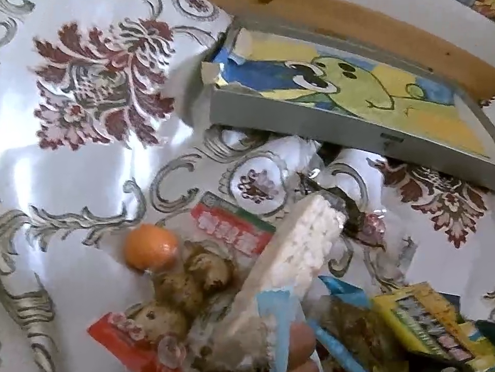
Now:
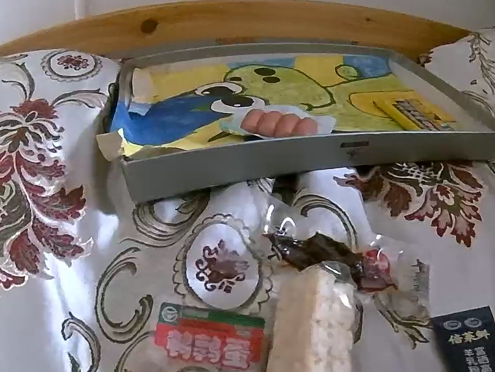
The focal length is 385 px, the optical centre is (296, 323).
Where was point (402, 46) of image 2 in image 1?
[469, 85]
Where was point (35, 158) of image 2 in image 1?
[147, 63]
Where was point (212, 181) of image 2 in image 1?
[274, 127]
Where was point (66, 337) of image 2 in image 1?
[125, 191]
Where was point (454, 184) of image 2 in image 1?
[463, 198]
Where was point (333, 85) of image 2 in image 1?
[397, 96]
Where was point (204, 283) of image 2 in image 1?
[242, 192]
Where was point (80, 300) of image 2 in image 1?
[143, 174]
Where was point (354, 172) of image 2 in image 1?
[384, 160]
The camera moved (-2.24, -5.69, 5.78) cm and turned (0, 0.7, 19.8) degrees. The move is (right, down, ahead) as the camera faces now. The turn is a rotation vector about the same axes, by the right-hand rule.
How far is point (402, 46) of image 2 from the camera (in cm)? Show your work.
Same point in image 1: (469, 85)
Lens distortion: too large to triangulate
Estimated depth ≈ 42.8 cm
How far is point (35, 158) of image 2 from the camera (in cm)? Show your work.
Same point in image 1: (147, 63)
Lens distortion: too large to triangulate
Estimated depth ≈ 21.6 cm
